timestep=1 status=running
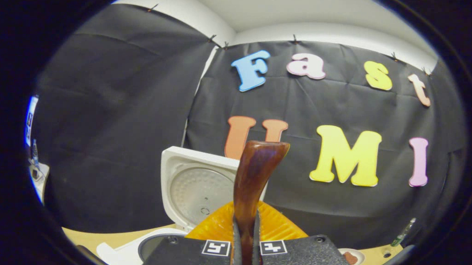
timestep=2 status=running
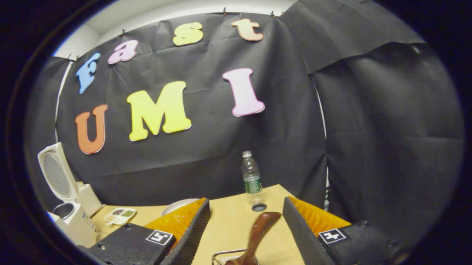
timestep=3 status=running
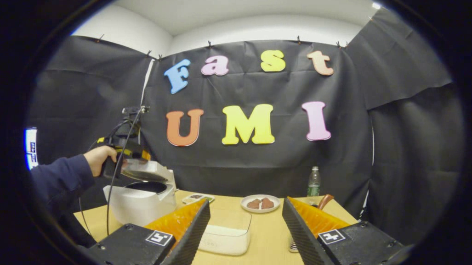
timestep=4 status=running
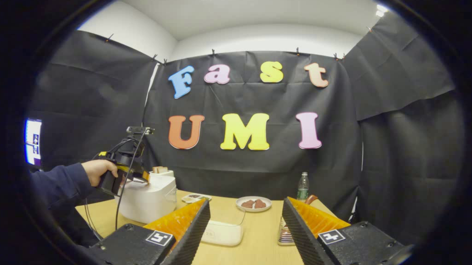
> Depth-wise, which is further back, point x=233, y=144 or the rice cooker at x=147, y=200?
Point x=233, y=144 sits farther back.
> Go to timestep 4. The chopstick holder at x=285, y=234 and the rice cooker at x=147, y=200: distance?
I'd say 46.3 cm.
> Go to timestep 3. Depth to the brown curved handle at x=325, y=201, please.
Close to 32.1 cm.
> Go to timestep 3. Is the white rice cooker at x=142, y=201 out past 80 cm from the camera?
no
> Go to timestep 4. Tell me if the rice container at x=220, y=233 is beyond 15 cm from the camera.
yes
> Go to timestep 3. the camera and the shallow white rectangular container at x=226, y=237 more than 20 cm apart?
yes
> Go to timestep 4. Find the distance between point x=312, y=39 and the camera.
127.3 cm, roughly.
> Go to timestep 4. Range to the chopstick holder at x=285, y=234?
Somewhere near 31.0 cm.
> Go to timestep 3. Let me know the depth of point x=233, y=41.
Point x=233, y=41 sits about 119.1 cm away.
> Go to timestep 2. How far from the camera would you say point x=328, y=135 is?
It's about 72.6 cm away.
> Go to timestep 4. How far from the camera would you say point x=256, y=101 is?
Maybe 111.4 cm.
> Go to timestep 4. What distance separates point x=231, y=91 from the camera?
I'd say 116.5 cm.
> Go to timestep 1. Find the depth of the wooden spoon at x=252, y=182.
The wooden spoon at x=252, y=182 sits about 9.6 cm away.
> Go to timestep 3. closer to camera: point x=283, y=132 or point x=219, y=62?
Point x=283, y=132 is closer.
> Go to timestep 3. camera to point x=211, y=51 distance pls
It's roughly 114.1 cm from the lens.
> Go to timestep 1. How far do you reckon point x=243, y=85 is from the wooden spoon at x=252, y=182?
Just about 78.5 cm.
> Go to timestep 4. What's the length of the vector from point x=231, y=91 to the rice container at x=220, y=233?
That's roughly 109.3 cm.
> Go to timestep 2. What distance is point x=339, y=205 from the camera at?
Looks like 66.0 cm.
